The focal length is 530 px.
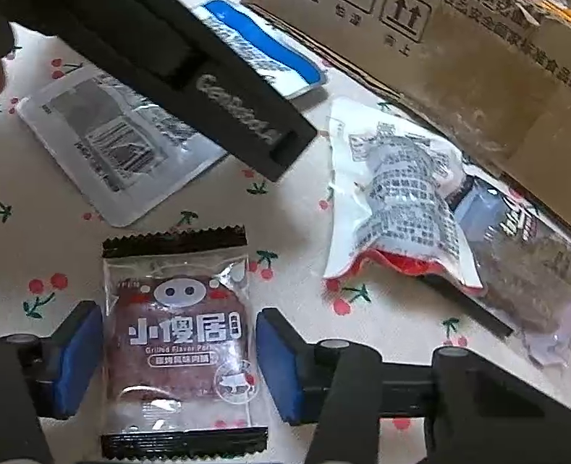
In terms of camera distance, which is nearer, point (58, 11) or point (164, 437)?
point (58, 11)

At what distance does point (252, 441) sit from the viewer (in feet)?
0.417

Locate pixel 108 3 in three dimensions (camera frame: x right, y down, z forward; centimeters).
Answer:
(-3.1, -4.1, 8.7)

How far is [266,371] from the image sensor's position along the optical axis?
12.4 cm

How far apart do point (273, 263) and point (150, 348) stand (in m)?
0.061

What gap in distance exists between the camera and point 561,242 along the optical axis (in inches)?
7.56

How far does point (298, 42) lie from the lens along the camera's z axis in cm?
24.5

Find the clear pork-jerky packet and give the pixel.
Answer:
(179,341)

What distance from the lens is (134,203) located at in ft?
0.603

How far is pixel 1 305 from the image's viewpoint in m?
0.155

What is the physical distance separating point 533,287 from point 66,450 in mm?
158

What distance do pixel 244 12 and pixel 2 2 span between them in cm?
16.7

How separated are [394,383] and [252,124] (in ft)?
0.215

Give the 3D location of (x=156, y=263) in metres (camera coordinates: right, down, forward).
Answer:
(-0.035, 0.009, 0.145)

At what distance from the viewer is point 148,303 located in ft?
0.456

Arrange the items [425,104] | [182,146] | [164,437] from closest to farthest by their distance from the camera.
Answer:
[164,437]
[182,146]
[425,104]

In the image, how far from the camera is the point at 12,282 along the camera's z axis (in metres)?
0.160

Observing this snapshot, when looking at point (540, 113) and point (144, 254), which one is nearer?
point (144, 254)
